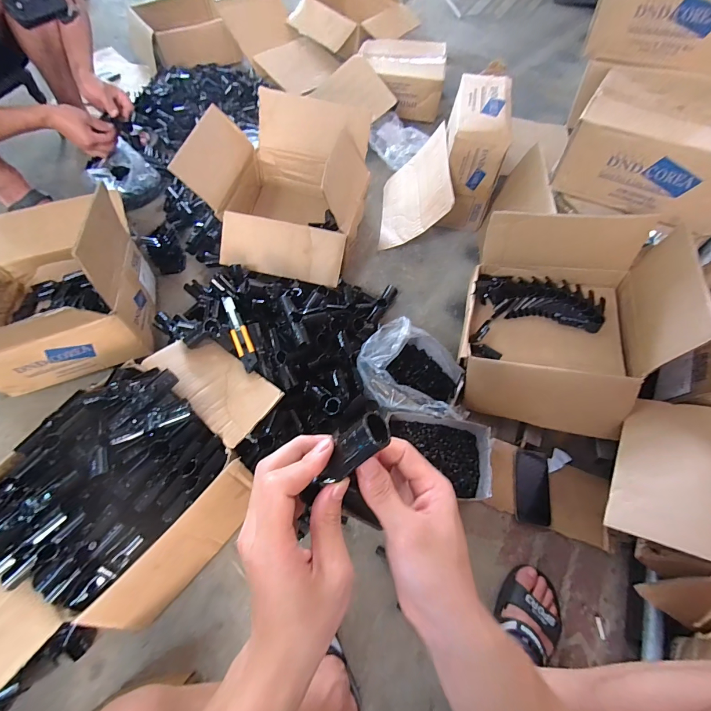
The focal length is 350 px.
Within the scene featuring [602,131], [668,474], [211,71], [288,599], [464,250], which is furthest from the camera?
[211,71]

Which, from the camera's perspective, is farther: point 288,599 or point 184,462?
point 184,462

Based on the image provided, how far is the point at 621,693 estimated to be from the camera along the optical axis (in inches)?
15.59

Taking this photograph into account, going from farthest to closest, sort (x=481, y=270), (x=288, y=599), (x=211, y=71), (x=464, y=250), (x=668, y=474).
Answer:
(x=211, y=71)
(x=464, y=250)
(x=481, y=270)
(x=668, y=474)
(x=288, y=599)

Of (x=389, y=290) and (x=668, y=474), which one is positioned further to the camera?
(x=389, y=290)

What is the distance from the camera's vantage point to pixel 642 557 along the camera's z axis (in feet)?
1.911

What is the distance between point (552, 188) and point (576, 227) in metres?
0.108

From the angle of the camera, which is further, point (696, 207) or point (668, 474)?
point (696, 207)

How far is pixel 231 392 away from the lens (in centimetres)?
67.8

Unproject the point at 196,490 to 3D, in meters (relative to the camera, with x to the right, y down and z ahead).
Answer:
(-0.267, 0.227, 0.580)

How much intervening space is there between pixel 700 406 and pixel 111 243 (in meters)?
1.178

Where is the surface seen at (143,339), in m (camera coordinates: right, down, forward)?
(-0.471, -0.035, 0.767)

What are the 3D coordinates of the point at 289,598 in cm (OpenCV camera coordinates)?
(-3.9, 14.4, 20.5)

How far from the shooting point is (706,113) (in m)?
0.691

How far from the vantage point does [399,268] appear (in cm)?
99.5

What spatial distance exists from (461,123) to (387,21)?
1.018m

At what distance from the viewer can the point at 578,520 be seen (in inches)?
27.92

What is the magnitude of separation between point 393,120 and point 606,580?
4.836 ft

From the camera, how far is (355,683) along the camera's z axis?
57.1cm

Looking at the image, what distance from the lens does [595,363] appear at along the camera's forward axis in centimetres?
73.1

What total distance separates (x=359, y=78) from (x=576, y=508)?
4.798ft

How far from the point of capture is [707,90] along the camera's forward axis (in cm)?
72.3

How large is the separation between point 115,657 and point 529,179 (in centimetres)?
134.0
